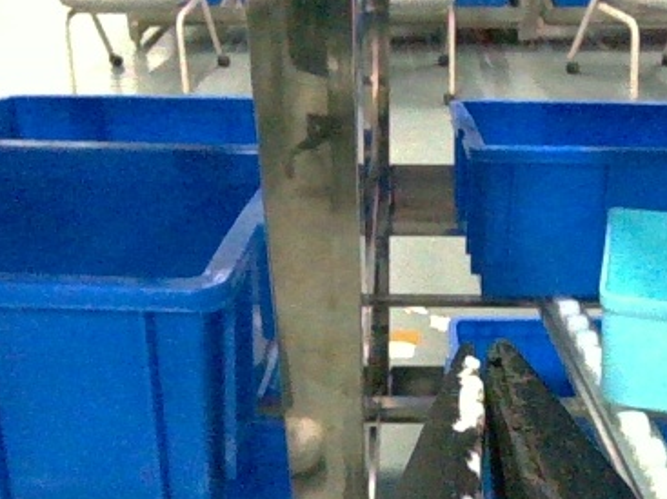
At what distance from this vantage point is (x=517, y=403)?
0.085 meters

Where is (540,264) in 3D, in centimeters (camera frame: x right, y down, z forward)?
(23.1, 1.6, 80.3)

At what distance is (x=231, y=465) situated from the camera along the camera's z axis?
503mm

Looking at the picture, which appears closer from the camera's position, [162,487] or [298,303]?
[298,303]

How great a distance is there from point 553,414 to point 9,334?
41.7cm

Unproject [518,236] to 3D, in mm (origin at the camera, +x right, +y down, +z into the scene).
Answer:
(204, -14, 791)

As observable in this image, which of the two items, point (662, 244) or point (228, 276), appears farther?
point (662, 244)

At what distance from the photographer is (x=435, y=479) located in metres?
0.073

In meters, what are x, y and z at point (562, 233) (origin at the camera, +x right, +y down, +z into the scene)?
(0.251, -0.018, 0.784)

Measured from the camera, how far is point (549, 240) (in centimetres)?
79.0

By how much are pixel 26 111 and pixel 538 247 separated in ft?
2.580

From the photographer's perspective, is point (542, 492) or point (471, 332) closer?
point (542, 492)

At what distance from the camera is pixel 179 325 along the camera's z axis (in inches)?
16.98

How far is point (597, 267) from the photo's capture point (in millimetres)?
799

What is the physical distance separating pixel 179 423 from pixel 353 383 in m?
0.171

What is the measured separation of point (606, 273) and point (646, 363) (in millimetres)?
79

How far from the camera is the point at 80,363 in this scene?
0.446 meters

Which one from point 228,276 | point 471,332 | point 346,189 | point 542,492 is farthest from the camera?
point 471,332

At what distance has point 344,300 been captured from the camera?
1.003ft

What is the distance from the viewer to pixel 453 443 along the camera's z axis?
78 mm

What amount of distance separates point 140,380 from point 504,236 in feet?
1.522

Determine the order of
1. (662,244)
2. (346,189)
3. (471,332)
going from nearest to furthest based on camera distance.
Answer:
(346,189), (662,244), (471,332)

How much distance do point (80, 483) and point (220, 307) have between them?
0.155 metres
